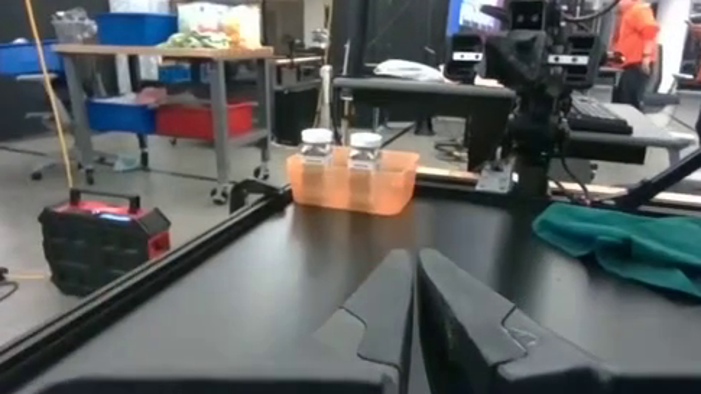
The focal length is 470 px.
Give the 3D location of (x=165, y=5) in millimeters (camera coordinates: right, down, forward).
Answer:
(-1290, -1345, 3282)

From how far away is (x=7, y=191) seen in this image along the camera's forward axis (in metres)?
3.48

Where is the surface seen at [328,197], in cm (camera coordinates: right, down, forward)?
(-3.2, 0.0, 71.0)

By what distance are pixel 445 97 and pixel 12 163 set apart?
172.83 inches

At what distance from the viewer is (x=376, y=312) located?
72 millimetres

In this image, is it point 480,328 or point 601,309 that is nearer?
point 480,328

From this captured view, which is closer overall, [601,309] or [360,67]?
[601,309]

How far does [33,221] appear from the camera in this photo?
115.54 inches

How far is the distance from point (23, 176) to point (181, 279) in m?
4.06

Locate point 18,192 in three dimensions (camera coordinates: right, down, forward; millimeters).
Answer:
(-2391, -34, 3451)

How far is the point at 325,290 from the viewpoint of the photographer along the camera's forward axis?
1.601ft

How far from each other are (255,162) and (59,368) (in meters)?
3.76

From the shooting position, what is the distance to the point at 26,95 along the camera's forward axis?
4482 millimetres

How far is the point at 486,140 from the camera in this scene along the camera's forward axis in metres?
1.09

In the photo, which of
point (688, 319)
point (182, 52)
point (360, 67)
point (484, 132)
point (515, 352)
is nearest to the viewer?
point (515, 352)

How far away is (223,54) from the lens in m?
2.98

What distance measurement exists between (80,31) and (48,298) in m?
2.07

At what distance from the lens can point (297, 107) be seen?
4550 millimetres

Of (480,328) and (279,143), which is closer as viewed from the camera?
(480,328)

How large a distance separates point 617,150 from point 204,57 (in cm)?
259.5

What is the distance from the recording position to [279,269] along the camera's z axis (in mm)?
533

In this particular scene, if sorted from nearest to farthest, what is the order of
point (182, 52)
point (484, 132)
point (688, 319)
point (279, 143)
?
point (688, 319) → point (484, 132) → point (182, 52) → point (279, 143)

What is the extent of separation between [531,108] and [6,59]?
4.09 m
